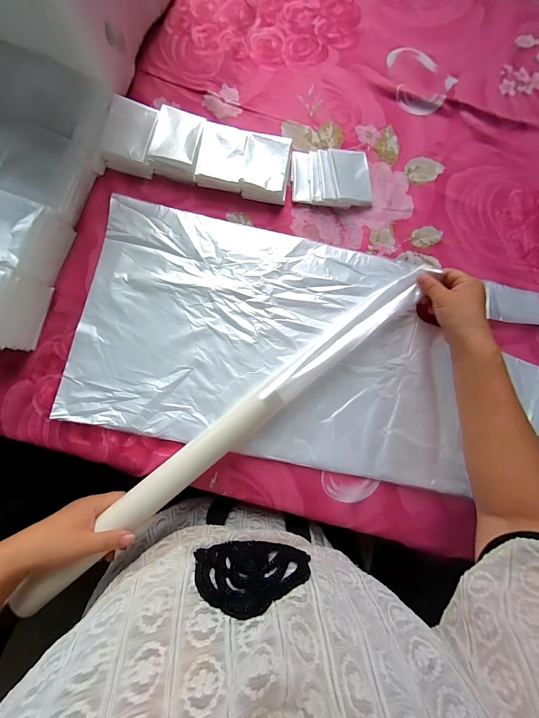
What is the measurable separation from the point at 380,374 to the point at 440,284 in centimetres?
14.0

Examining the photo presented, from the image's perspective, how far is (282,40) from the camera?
47.3cm

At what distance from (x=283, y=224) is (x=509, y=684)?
49.7cm

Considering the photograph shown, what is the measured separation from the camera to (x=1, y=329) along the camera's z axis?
34.5 centimetres

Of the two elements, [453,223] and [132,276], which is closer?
[132,276]

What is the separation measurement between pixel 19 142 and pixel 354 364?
510 millimetres

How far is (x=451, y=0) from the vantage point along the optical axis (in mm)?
497

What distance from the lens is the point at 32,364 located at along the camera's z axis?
1.237ft

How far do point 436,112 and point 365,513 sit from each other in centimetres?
62.4

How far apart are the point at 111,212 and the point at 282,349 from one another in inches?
12.05

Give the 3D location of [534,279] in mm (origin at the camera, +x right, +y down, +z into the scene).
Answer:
(403, -121, 447)

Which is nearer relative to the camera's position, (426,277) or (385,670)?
(385,670)

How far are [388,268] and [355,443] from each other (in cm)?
25.4

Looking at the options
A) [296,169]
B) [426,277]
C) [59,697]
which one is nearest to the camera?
[59,697]

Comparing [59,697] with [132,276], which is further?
[132,276]

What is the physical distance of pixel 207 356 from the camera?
1.306 ft

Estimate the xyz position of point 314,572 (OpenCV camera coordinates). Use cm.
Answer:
(4.0, 18.7, 25.6)

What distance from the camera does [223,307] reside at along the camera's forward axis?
406 mm

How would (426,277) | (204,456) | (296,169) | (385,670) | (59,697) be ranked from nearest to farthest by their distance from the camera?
1. (59,697)
2. (385,670)
3. (204,456)
4. (426,277)
5. (296,169)

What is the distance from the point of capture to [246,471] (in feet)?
1.266

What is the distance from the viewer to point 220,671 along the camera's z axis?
0.187 metres

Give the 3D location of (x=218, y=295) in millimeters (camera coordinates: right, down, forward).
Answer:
(-72, -88, 408)

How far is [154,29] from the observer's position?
0.454 metres
